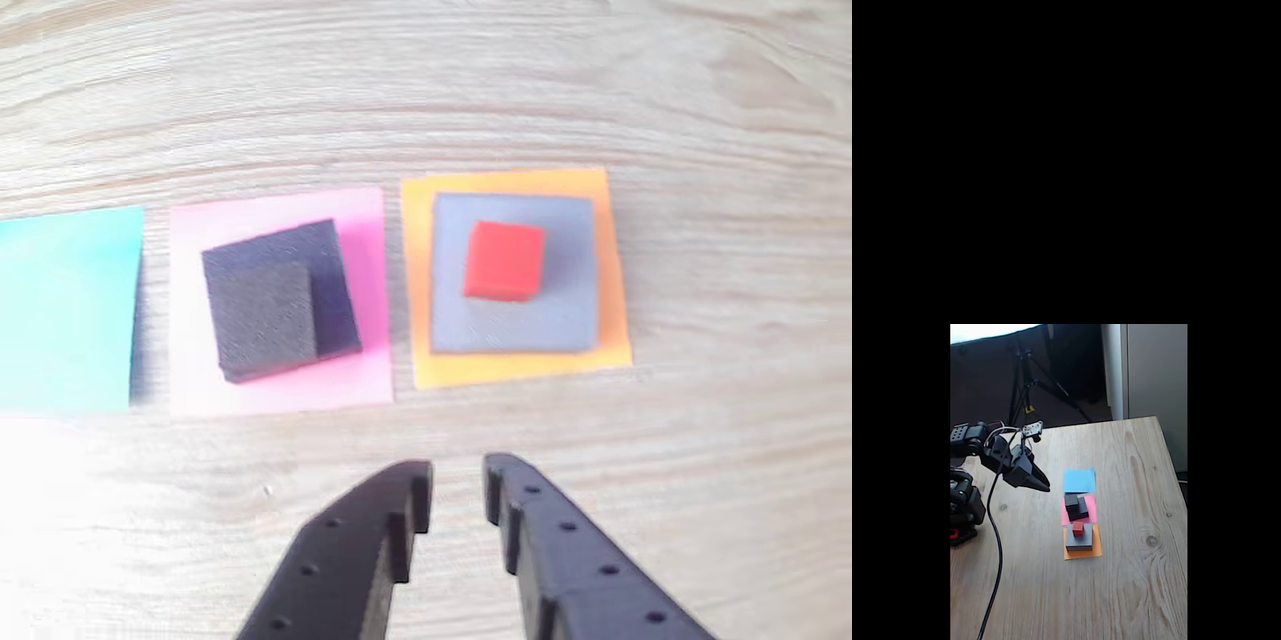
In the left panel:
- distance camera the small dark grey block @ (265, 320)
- approx. 267 mm
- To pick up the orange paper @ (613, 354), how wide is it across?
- approx. 116 mm
